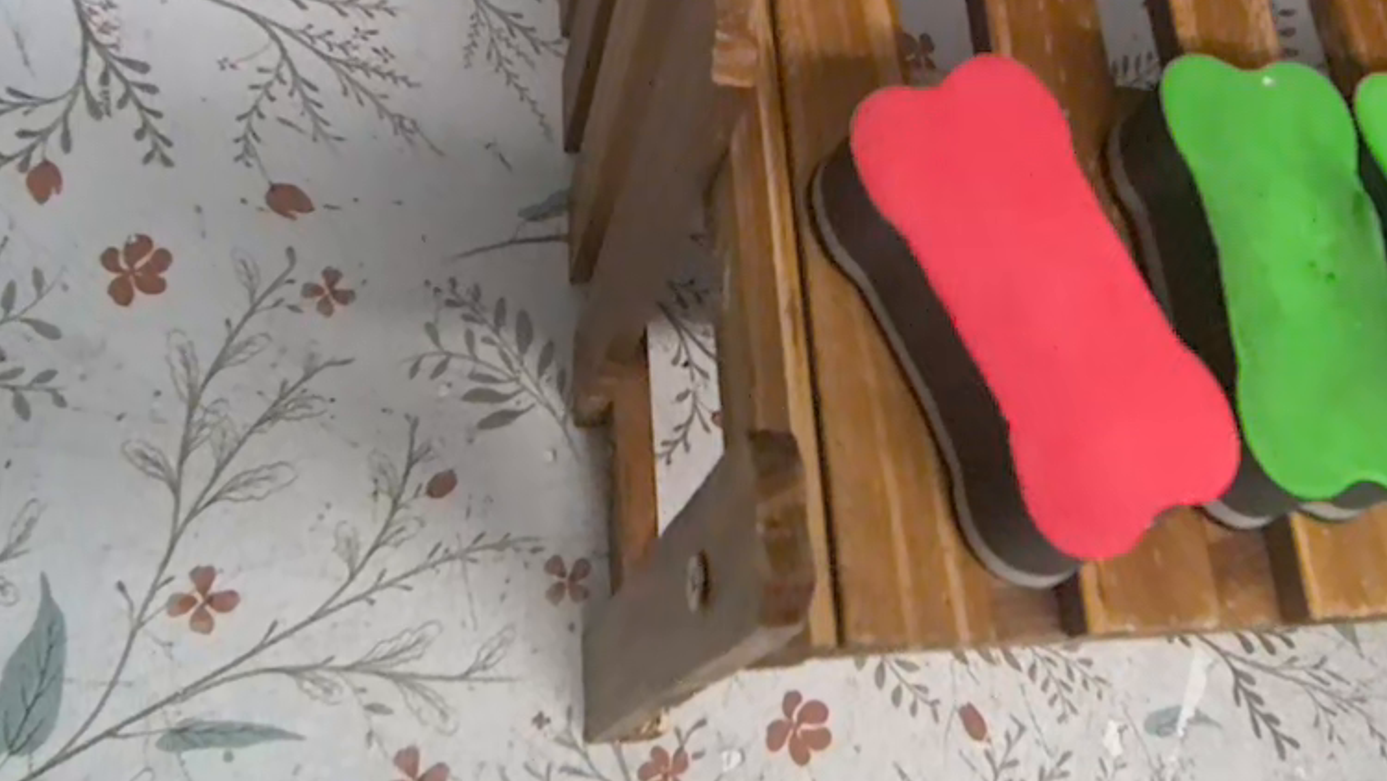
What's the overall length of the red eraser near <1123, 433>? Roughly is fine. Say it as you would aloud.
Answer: Seven centimetres
